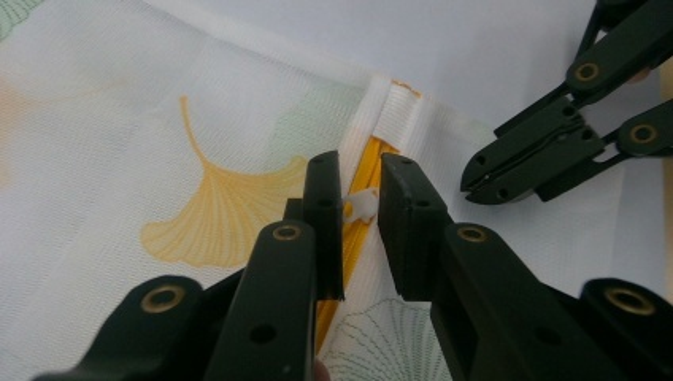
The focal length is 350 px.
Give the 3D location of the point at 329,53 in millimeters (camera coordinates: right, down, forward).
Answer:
(-3, -57, 142)

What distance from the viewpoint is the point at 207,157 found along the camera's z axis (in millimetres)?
115

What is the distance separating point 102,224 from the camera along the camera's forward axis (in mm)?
102

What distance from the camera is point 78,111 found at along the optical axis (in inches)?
4.49

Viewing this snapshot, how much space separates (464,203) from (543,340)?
3.17 inches

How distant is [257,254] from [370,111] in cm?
8.0

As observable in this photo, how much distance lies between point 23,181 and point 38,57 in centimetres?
4.7

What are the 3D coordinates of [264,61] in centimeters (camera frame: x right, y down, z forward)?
(-2.8, -5.1, 13.4)

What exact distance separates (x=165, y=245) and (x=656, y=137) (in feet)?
0.464

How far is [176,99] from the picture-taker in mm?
121

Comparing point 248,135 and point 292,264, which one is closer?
point 292,264

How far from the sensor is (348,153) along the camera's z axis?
11.7 cm

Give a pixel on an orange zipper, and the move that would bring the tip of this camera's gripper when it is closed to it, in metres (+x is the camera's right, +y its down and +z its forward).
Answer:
(361, 197), offset (-0.002, 0.000, -0.005)

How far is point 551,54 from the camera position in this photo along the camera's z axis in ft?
0.540

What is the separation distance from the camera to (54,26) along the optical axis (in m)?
0.125

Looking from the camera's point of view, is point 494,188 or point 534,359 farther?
point 494,188

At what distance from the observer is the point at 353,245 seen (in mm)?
108
